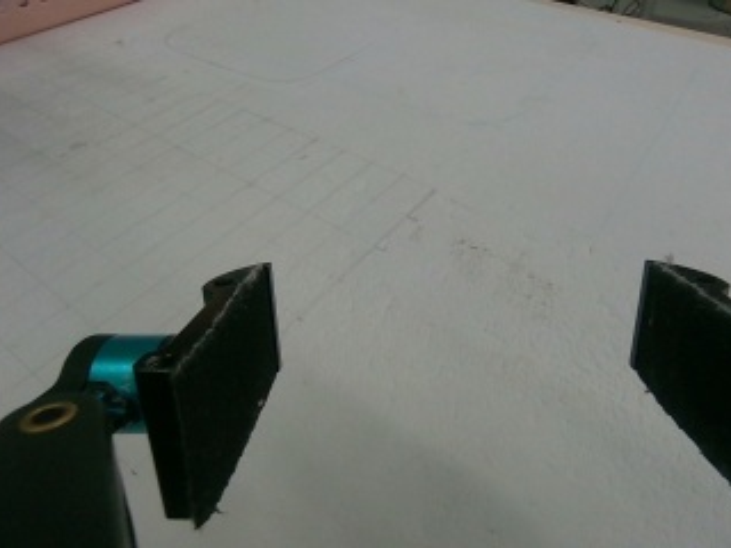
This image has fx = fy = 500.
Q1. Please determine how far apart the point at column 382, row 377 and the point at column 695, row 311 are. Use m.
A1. 0.11

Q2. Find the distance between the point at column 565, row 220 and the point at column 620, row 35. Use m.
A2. 0.23

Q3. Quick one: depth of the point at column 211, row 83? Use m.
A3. 0.33

